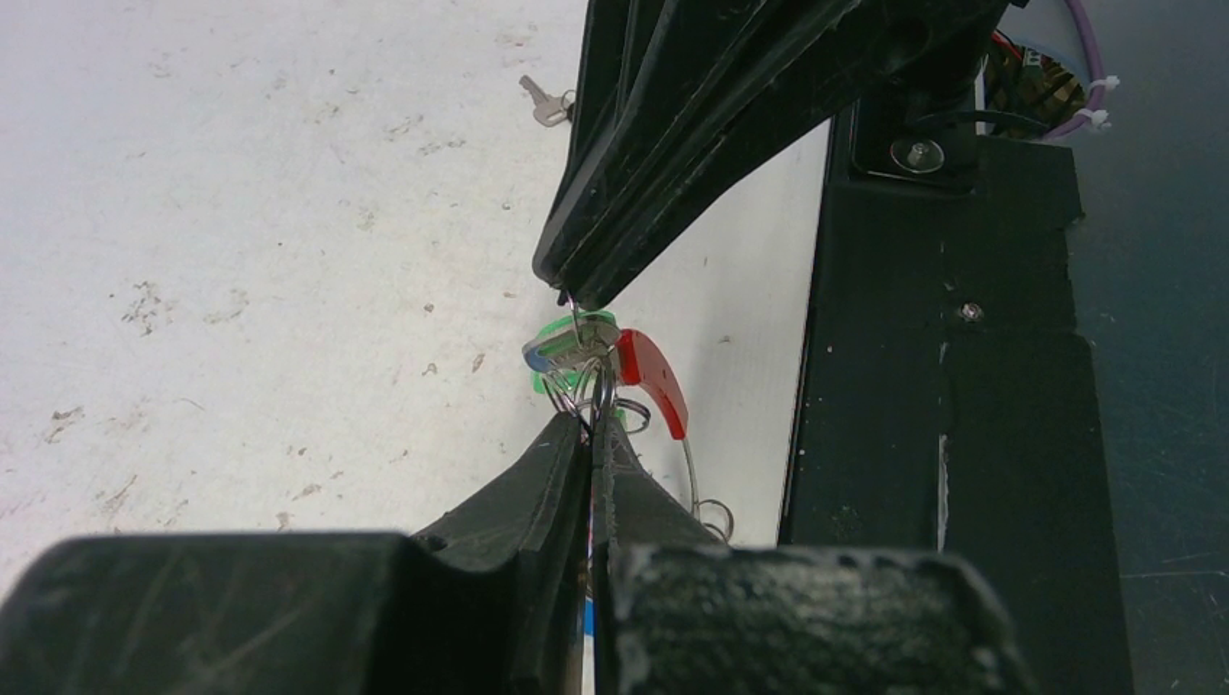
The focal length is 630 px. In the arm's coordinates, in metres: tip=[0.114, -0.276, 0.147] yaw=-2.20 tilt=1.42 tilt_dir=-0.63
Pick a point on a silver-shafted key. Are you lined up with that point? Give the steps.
Silver-shafted key: at (548, 104)
Where the gripper would land, going straight down: (609, 557)
Error right in the picture: about -0.042 m
Error up in the picture: about 0.282 m
Picture right, in the arm's axes = (cos(yaw), sin(yaw)) = (cos(-2.20), sin(-2.20)) = (-0.589, -0.808)
Picture up, in the arm's axes = (-sin(yaw), cos(yaw)) = (0.808, -0.589)
Move = error right * picture right + error up * picture up = -0.042 * (-0.589, -0.808) + 0.282 * (0.808, -0.589) = (0.253, -0.132) m
Goal = tip + move = (0.114, -0.276) + (0.253, -0.132) = (0.367, -0.408) m
Length of the move = sqrt(0.253^2 + (-0.132)^2) = 0.285 m
Lined up (within 0.02 m)? 0.285 >= 0.02, so no
